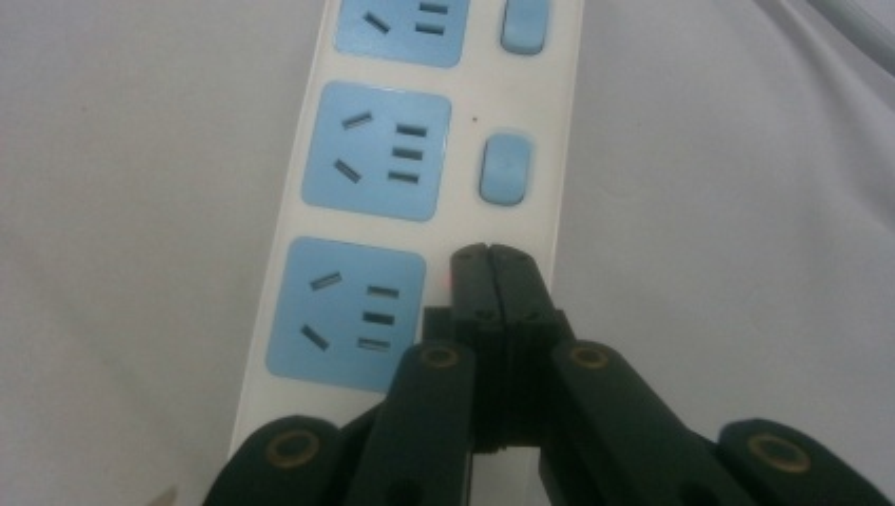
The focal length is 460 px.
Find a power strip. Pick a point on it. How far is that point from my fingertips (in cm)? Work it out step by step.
Where the fingertips would meet: pixel (483, 279), depth ~ 11.2 cm
Power strip: pixel (427, 165), depth ~ 11.7 cm
Forward = object depth - fingertip depth = 11.7 - 11.2 = 0.5 cm
Right of the fingertips ~ -1.4 cm
Down from the fingertips ~ -2.9 cm
Total distance = sqrt(forward**2 + right**2 + down**2) = sqrt(0.5**2 + (-1.4)**2 + (-2.9)**2) = 3.3 cm
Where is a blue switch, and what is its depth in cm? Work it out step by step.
Position in the image: (507, 148)
Edges: (500, 205), (510, 134)
Span in pixels = sqrt((510 - 500)**2 + (205 - 134)**2) = 72 px
Actual span ~ 1.9 cm
Depth = focal length * actual span / span in pixels = 460 * 1.9 / 72 = 12.1 cm
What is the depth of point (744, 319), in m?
0.14
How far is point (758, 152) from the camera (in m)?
0.15
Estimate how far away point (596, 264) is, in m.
0.14
